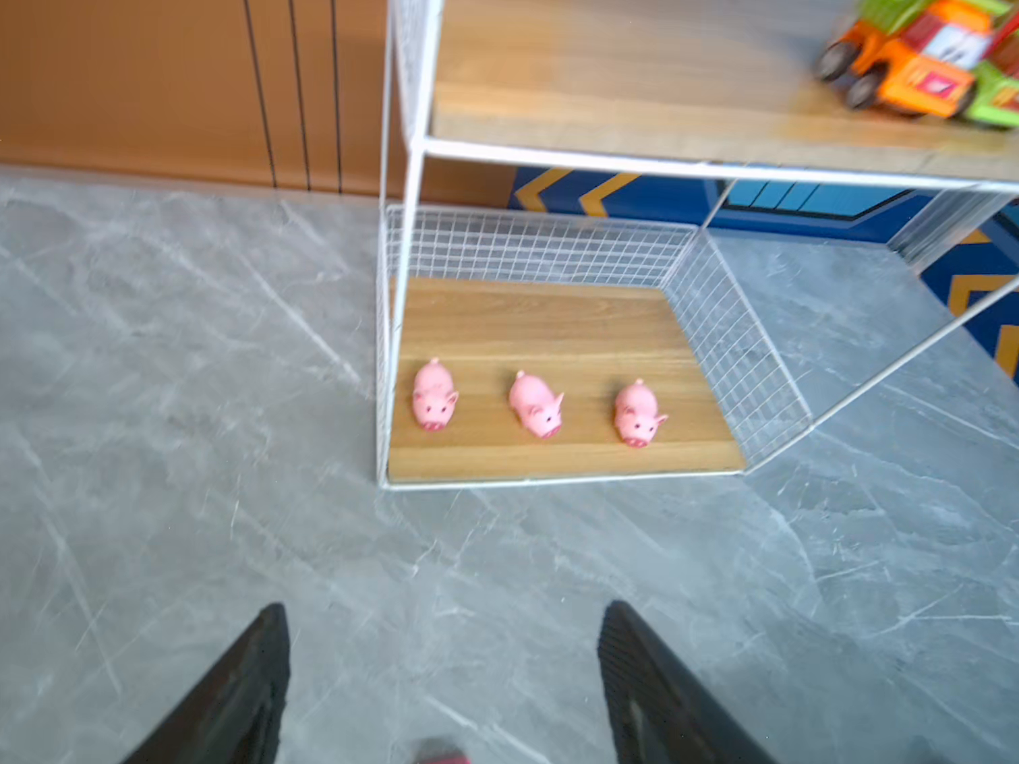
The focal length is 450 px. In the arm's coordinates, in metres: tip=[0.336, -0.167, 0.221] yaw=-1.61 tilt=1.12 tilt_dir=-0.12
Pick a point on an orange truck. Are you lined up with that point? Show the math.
Orange truck: pixel (916, 44)
Spot straight below the gripper: (379, 700)
Offset right in the picture ~ 0.153 m
Offset up in the picture ~ 0.159 m
Picture right, in the arm's axes = (cos(yaw), sin(yaw)) = (cos(-1.61), sin(-1.61)) = (-0.039, -0.999)
Picture up, in the arm's axes = (-sin(yaw), cos(yaw)) = (0.999, -0.039)
Move = offset right * picture right + offset up * picture up = 0.153 * (-0.039, -0.999) + 0.159 * (0.999, -0.039) = (0.153, -0.159) m
Target = tip + move = (0.336, -0.167) + (0.153, -0.159) = (0.489, -0.326) m
Length of the move = sqrt(0.153**2 + (-0.159)**2) = 0.221 m
Lined up (within 0.02 m)? 0.221 >= 0.02, so no
